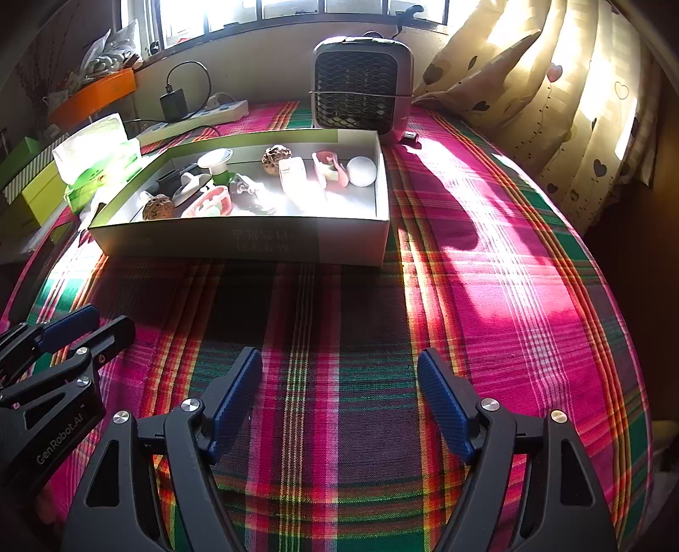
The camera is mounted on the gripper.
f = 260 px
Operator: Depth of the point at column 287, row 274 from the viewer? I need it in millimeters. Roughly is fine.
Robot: 154 millimetres
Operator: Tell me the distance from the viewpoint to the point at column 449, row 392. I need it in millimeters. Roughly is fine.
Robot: 77 millimetres
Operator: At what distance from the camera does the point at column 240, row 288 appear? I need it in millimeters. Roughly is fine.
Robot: 148 millimetres
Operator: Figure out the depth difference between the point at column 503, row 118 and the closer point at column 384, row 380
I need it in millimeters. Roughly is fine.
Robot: 280 millimetres
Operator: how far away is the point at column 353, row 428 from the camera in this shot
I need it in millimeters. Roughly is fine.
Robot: 102 millimetres
